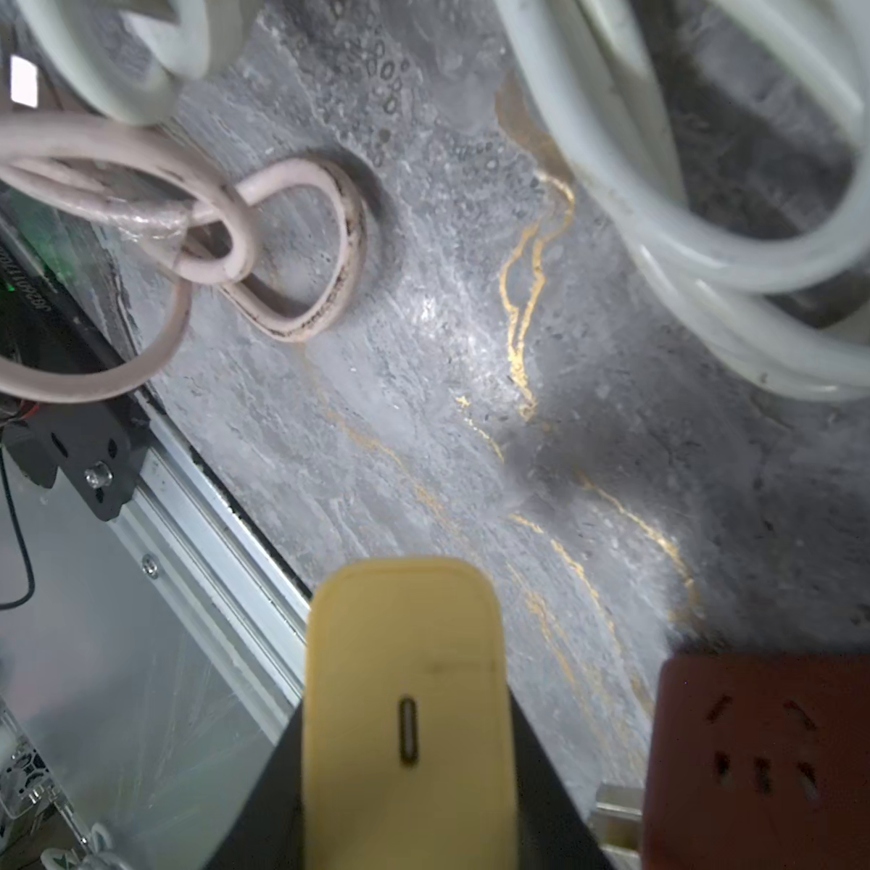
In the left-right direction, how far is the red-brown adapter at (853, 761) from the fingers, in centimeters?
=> Right 8 cm
